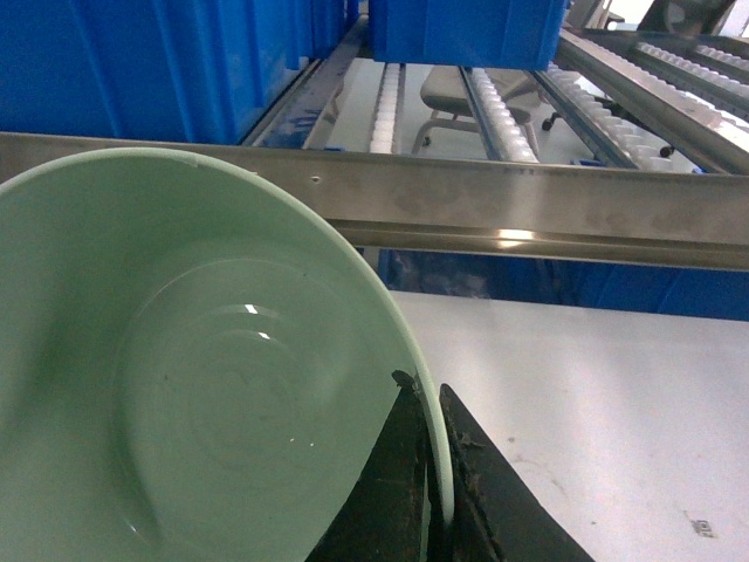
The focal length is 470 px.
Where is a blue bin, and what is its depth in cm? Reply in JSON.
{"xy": [183, 70], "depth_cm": 38.2}
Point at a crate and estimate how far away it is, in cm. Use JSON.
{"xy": [503, 34], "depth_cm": 80.6}
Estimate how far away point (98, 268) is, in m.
0.114
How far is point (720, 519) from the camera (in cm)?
38.8
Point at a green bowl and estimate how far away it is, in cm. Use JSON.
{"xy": [204, 345], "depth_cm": 12.6}
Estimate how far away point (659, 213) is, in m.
0.444
